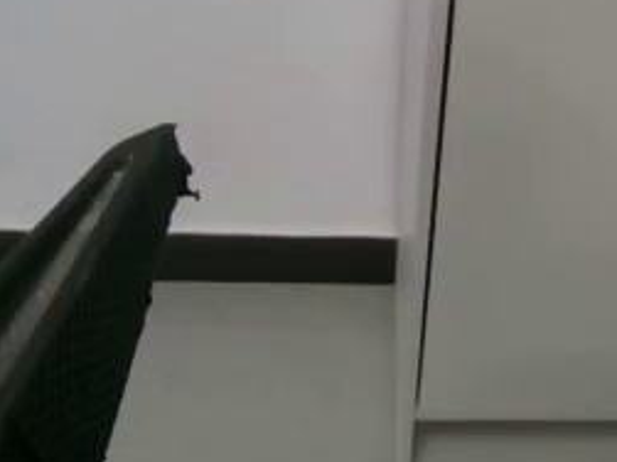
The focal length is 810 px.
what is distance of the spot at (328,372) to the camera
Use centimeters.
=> Approx. 89.9 cm
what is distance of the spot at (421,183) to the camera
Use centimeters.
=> Approx. 50.4 cm
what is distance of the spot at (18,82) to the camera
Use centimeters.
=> Approx. 81.4 cm
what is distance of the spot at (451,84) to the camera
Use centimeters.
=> Approx. 44.9 cm
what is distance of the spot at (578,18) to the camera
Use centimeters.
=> Approx. 41.5 cm
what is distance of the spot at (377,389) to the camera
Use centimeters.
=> Approx. 88.1 cm
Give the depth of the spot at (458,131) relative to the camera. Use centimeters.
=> Approx. 47.4 cm
